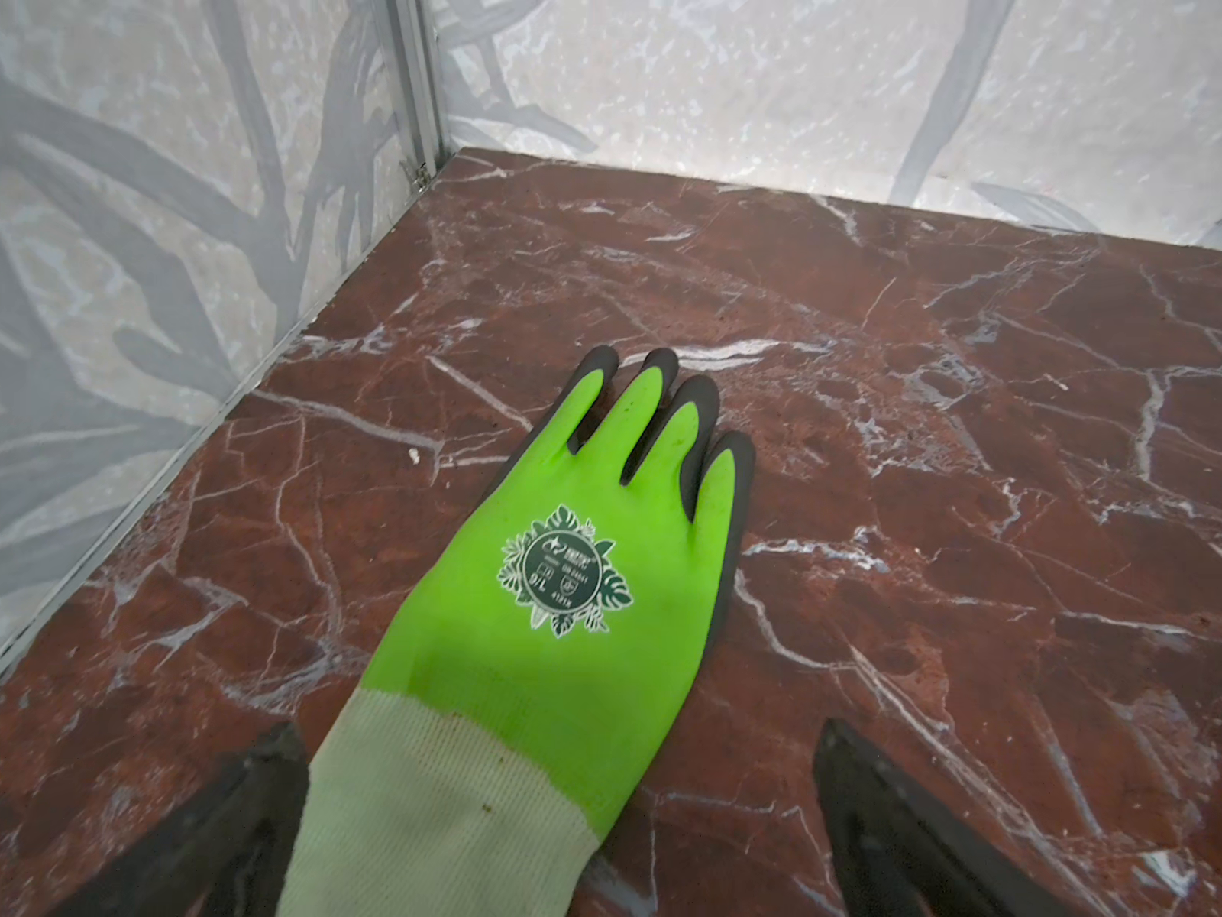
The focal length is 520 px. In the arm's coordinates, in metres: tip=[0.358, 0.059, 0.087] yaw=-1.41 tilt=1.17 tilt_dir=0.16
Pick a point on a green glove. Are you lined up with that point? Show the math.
Green glove: pixel (544, 571)
Where the gripper would land if lowered vertically: (558, 813)
Error right in the image ≈ -0.004 m
Error up in the image ≈ 0.068 m
Image right, in the arm's axes = (cos(yaw), sin(yaw)) = (cos(-1.41), sin(-1.41)) = (0.160, -0.987)
Image up, in the arm's axes = (-sin(yaw), cos(yaw)) = (0.987, 0.160)
Move = error right × image right + error up × image up = -0.004 × (0.160, -0.987) + 0.068 × (0.987, 0.160) = (0.066, 0.015) m
New position = tip + move = (0.358, 0.059) + (0.066, 0.015) = (0.424, 0.074) m
Length of the move = √(0.066² + 0.015²) = 0.068 m
Lined up (within 0.02 m)? 0.068 ≥ 0.02, so no
